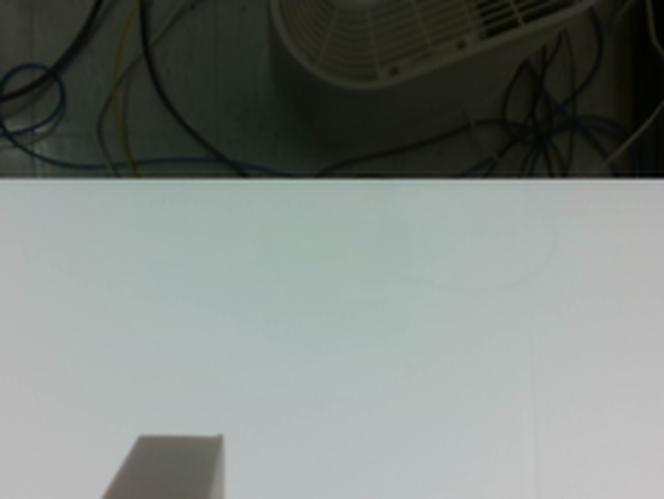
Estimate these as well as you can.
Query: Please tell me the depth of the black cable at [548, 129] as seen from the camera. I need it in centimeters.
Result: Approx. 145.4 cm.
